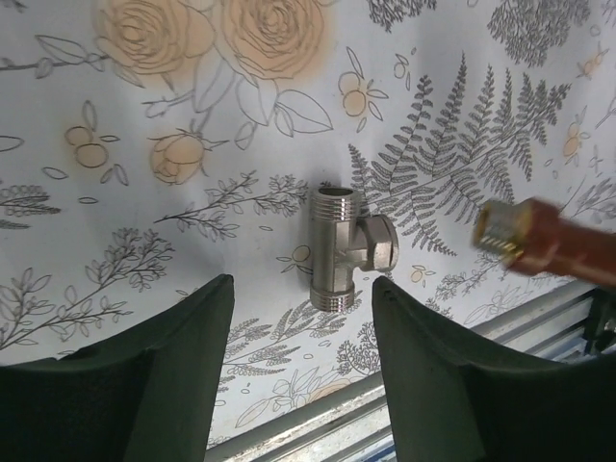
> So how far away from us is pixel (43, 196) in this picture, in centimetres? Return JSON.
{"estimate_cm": 11.5}
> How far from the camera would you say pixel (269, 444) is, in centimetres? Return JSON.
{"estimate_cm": 19.9}
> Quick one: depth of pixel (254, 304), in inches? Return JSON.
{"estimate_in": 6.4}
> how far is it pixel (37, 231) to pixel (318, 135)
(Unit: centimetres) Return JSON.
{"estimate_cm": 10.3}
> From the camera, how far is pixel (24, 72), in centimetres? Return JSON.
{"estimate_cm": 10.3}
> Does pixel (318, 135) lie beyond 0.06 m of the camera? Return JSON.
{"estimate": true}
